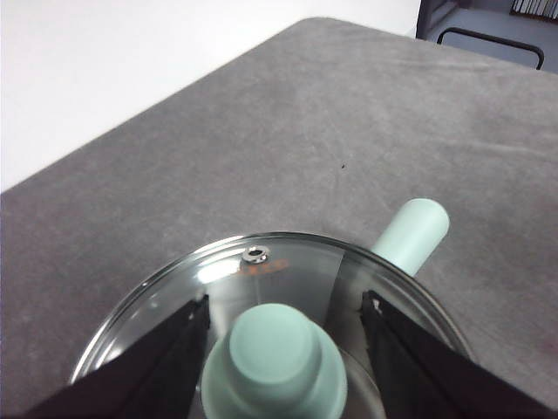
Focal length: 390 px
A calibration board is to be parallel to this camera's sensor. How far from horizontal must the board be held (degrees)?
44

